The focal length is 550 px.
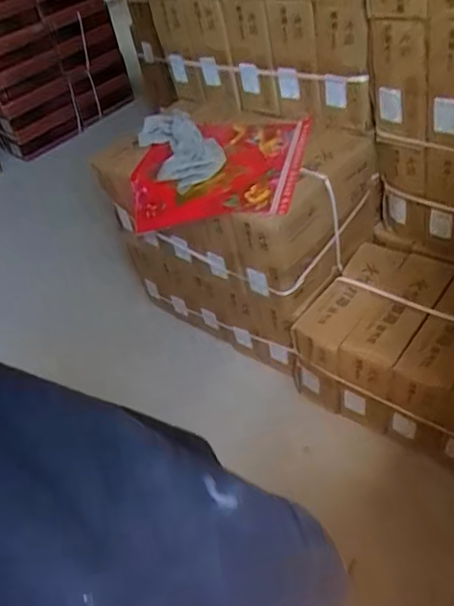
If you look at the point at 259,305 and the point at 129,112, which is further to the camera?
the point at 129,112

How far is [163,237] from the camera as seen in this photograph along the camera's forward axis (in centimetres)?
151.0

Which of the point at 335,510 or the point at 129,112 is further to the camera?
the point at 129,112

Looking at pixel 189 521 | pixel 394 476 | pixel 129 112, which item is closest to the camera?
pixel 189 521

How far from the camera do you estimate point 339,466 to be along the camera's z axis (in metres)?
1.53

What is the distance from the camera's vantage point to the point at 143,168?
147.3 centimetres

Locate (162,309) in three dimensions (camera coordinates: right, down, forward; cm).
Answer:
(-21.7, 2.3, 184.6)

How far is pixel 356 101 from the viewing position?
136.0 centimetres

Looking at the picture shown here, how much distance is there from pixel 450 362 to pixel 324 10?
33.38 inches

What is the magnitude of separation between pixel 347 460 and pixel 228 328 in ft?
1.67

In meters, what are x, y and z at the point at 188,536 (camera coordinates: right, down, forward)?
(-0.014, 0.086, 0.198)

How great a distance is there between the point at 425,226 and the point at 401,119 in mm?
287

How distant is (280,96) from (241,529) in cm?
139.6

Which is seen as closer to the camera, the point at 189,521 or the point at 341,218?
the point at 189,521

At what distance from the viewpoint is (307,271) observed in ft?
4.46

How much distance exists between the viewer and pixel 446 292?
144.4 cm

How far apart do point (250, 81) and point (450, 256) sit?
2.305 ft

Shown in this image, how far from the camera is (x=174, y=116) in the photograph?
4.745 ft

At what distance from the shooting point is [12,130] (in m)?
2.65

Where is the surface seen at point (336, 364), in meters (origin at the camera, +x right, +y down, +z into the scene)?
(0.269, 0.153, 1.346)

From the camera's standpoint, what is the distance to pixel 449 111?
3.993ft

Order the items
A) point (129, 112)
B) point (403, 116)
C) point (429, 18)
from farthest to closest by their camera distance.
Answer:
point (129, 112), point (403, 116), point (429, 18)

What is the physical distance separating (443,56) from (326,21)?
0.975ft
